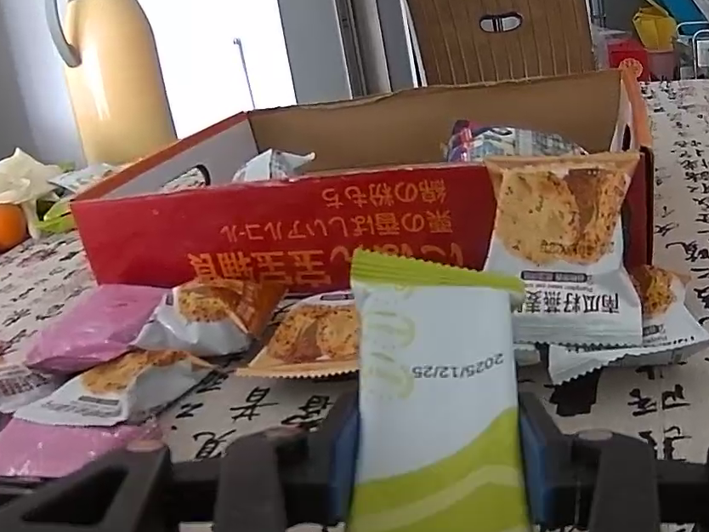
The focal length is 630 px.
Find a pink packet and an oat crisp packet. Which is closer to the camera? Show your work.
Pink packet: at (107, 317), depth ≈ 29.5 cm
Oat crisp packet: at (556, 220), depth ≈ 24.2 cm
Depths: 24.2 < 29.5
Closer: oat crisp packet
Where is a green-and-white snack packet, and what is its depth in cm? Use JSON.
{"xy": [438, 500], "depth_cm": 11.5}
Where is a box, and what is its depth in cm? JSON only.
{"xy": [382, 190], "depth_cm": 28.1}
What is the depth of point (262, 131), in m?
0.538
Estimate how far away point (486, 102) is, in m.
0.479
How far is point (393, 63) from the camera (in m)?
4.494
